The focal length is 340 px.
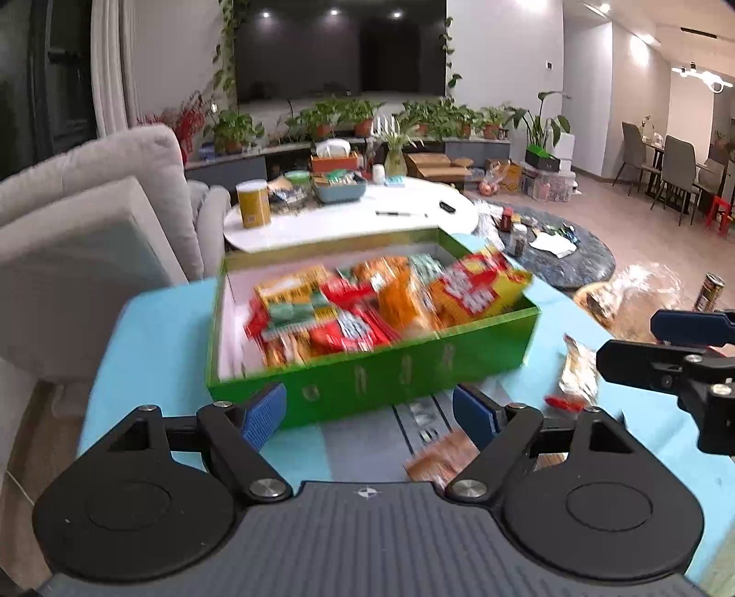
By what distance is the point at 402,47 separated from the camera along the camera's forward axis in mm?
2010

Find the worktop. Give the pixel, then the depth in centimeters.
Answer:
(152,331), 36.7 centimeters

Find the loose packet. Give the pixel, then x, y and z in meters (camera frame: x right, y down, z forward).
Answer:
(441, 455), at (0.053, 0.104, 0.224)

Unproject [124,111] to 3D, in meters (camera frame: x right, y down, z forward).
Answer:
(-1.533, -1.248, 1.508)

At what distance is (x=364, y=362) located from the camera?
244mm

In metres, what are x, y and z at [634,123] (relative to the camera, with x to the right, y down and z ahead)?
(3.418, -2.357, 2.894)

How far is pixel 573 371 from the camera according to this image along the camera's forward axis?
0.273m

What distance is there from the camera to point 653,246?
1.987 m

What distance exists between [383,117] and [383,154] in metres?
1.271

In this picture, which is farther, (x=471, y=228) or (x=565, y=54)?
(x=565, y=54)

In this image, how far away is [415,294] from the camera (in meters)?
0.302

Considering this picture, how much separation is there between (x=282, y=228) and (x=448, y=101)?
2.242m

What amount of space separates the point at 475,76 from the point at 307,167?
1635mm

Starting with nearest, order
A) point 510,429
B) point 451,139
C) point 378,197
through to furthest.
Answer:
point 510,429 → point 378,197 → point 451,139

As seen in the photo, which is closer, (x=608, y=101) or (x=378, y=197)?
(x=378, y=197)

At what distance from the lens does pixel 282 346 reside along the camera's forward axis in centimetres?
24.8

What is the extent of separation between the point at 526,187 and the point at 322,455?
9.286 ft

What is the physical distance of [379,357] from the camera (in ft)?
0.805

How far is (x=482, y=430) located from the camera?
110 mm
